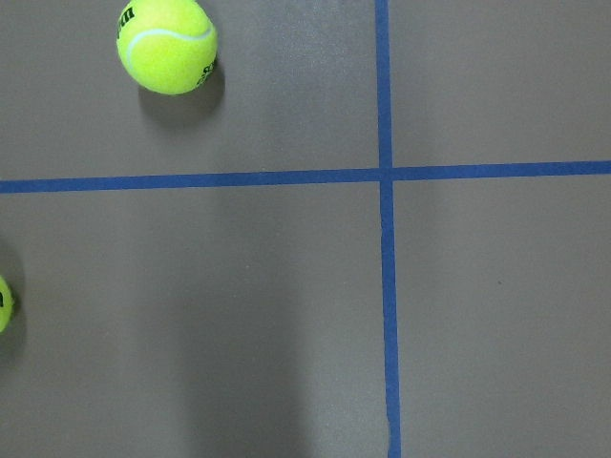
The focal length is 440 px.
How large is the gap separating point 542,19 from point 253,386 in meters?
0.359

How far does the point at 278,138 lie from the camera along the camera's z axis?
1.121 feet

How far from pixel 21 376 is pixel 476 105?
1.352 feet

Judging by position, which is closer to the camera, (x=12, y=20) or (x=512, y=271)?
(x=512, y=271)

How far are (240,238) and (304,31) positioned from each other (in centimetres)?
16.9

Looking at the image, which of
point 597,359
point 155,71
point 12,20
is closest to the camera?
point 155,71

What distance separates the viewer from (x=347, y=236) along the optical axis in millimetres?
337

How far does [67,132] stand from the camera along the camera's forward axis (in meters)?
0.349

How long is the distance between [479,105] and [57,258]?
348 millimetres

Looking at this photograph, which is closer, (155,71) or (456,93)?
(155,71)

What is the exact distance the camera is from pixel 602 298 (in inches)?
12.91

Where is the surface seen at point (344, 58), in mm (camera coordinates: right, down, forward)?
(30, -131, 342)

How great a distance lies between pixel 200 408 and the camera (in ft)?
1.112

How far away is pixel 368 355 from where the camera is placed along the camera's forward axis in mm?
334

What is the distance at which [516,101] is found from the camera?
13.19 inches

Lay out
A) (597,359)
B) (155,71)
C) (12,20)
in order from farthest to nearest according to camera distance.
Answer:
(12,20) > (597,359) > (155,71)

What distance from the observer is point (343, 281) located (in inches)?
13.25

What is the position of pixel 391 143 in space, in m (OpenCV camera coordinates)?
(0.066, -0.064, 0.338)

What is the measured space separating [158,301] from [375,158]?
201 mm

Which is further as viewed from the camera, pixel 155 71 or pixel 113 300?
pixel 113 300

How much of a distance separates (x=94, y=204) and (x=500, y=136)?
319 mm

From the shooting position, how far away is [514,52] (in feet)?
1.103

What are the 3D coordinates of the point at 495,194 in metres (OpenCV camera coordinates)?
(0.144, -0.025, 0.333)
